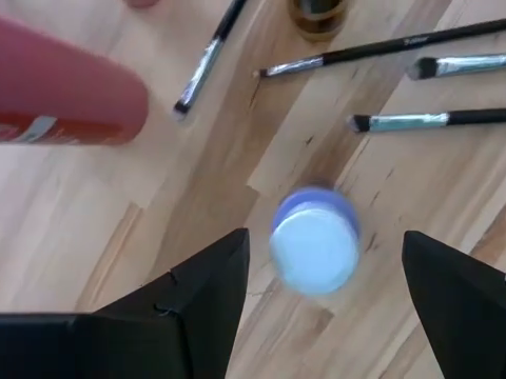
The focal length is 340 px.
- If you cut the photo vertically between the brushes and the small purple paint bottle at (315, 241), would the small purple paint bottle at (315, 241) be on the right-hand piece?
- No
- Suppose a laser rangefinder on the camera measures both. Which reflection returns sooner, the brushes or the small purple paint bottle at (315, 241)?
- The small purple paint bottle
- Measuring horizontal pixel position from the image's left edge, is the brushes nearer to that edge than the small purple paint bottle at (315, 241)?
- No
